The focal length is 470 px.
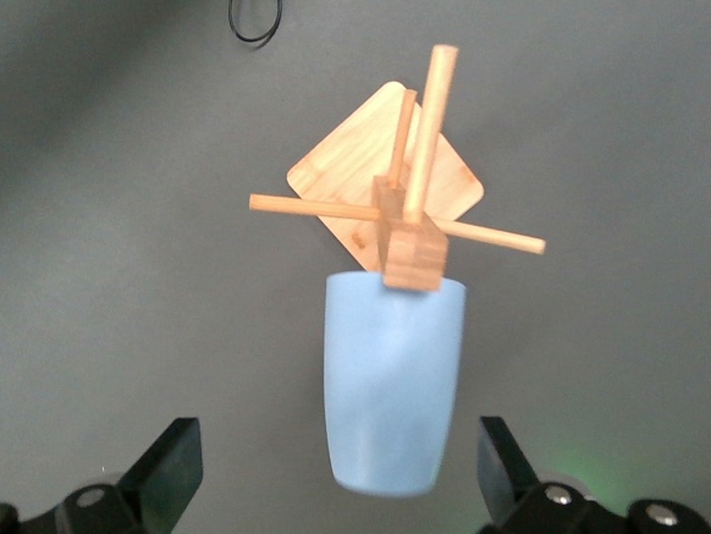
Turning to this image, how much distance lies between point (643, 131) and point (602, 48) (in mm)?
100

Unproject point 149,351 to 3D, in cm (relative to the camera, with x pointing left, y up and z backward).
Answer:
(25.3, -10.4, -58.2)

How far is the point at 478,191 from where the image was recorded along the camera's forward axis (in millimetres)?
521

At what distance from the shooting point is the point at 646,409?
59.5 centimetres

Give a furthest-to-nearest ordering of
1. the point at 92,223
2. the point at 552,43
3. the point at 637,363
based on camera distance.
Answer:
1. the point at 637,363
2. the point at 92,223
3. the point at 552,43

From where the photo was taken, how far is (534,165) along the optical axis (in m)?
0.519

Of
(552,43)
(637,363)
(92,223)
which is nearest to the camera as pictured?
(552,43)

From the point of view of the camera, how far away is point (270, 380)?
1.938 ft

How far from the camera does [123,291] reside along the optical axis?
1.843 feet

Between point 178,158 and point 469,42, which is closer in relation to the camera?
point 469,42

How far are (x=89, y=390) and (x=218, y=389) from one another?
0.535ft

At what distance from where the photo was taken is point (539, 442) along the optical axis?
0.610 metres

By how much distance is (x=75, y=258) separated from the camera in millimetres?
552

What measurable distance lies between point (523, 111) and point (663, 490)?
21.25 inches

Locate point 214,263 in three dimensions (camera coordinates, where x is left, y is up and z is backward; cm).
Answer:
(16.4, 0.4, -55.2)

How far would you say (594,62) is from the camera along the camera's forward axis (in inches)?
19.30

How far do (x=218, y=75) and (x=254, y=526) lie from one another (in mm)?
579

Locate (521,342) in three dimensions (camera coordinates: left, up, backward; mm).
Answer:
(-202, -93, -574)

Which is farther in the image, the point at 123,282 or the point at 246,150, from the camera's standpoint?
the point at 123,282

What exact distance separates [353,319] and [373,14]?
0.378 m

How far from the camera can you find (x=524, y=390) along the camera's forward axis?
590 millimetres

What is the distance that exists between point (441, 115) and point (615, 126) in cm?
40.5
